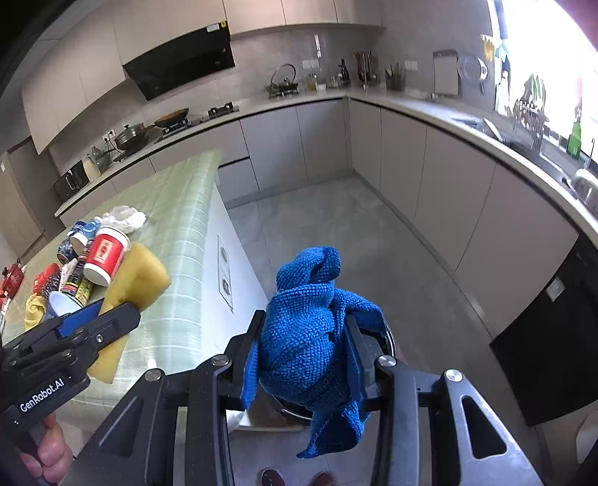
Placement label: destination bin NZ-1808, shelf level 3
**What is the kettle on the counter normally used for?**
It is normally used for boiling water.

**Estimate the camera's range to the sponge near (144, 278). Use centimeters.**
12.5 cm.

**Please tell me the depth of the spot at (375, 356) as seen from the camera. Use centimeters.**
8.0 cm.

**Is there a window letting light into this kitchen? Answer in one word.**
Yes

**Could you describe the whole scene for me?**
This is a wide-angle view of a kitchen with pale grey cabinets, a long curved-looking counter and a bright window over the sink. Black grippers in the foreground hold a bunched blue cloth and a yellow sponge. On the left, a table with a light green checked cover holds a cluster of cups, packets and other small items.

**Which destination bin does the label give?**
Bin NZ-1808

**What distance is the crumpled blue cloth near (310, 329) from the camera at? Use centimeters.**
9.5 cm.

